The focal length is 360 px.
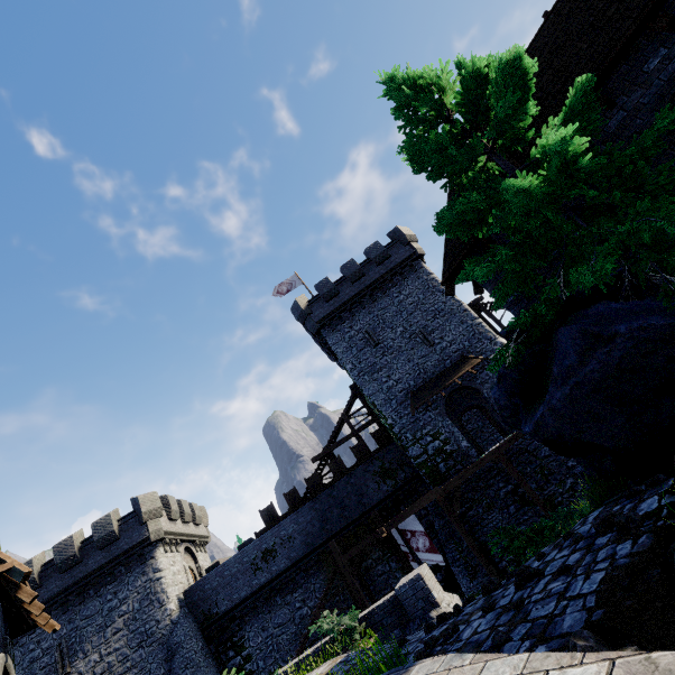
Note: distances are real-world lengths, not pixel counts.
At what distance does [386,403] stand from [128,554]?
1988 centimetres

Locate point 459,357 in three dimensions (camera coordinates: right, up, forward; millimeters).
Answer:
(8441, -1340, 25032)

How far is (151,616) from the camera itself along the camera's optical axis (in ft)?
73.7

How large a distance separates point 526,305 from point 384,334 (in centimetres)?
1731

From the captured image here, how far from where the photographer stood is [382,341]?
26.9 m

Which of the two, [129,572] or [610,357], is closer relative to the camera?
[610,357]

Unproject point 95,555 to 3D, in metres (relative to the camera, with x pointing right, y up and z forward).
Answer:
(-16.00, -14.43, 23.76)

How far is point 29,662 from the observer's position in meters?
21.5

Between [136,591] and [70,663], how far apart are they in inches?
181

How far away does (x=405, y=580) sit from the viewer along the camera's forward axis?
11.0m

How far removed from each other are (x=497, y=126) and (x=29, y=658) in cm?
3493

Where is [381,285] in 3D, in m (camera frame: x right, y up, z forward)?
(3.50, 4.13, 28.26)

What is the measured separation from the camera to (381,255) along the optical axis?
94.0 feet

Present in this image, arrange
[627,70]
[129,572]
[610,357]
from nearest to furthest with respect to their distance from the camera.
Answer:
[610,357]
[627,70]
[129,572]

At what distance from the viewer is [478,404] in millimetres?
24286

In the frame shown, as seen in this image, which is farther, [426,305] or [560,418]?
[426,305]

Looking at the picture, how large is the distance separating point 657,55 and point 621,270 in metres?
4.80

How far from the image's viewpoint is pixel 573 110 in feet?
20.6

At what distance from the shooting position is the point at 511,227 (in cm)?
609

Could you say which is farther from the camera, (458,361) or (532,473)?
(458,361)

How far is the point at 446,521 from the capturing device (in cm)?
2084

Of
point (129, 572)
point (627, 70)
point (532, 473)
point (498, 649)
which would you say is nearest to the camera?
point (498, 649)

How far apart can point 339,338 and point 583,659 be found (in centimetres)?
2626
